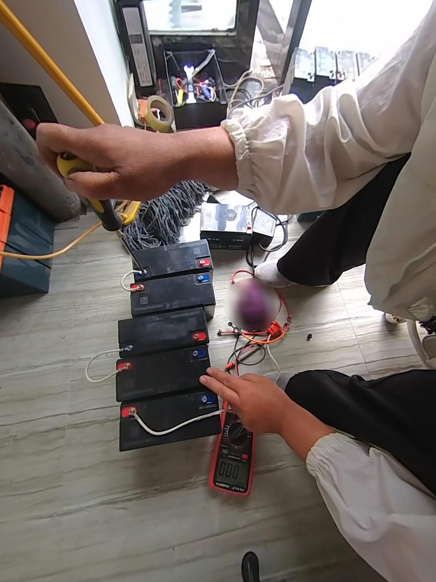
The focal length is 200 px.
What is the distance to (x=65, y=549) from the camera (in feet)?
1.426

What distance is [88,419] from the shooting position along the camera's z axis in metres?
0.503

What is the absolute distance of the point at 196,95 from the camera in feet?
2.752

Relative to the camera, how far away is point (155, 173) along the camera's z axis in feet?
0.664

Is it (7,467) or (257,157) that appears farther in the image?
(7,467)

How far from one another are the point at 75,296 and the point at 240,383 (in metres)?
0.540

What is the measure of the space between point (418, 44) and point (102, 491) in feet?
2.752

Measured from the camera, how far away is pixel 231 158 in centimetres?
22.2

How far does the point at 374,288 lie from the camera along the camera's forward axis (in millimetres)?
295

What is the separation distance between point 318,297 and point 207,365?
16.84 inches

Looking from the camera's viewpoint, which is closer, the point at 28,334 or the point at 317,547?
the point at 317,547

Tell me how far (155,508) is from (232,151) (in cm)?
70.8

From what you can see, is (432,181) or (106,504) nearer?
(432,181)

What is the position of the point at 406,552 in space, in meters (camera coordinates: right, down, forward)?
(0.170, 0.235, 0.181)

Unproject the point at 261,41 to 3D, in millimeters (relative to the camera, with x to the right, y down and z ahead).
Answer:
(274, -1559, 1257)

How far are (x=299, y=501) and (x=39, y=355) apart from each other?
753 millimetres

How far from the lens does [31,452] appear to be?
0.476 meters

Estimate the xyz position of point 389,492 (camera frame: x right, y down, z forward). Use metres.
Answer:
(0.172, 0.202, 0.201)

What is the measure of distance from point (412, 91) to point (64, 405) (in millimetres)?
794

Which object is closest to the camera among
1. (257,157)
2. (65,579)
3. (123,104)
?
(257,157)

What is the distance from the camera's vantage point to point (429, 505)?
0.186m

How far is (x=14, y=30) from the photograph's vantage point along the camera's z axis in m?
0.357

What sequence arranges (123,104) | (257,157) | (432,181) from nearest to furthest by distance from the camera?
(432,181), (257,157), (123,104)
